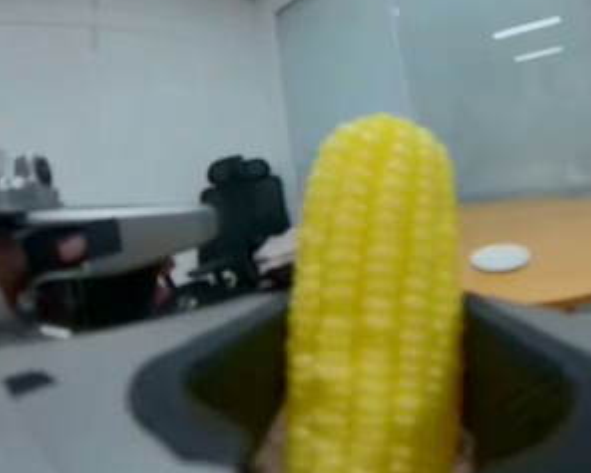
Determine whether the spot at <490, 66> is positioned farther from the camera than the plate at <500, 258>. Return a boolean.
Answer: True
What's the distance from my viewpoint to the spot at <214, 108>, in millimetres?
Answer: Around 2106 millimetres
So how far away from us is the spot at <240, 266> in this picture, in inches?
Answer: Around 70.4 inches
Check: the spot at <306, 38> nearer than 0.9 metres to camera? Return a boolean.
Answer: False
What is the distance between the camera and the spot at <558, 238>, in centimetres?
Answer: Around 66.6 centimetres
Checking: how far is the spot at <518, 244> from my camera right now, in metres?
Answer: Around 0.726 metres
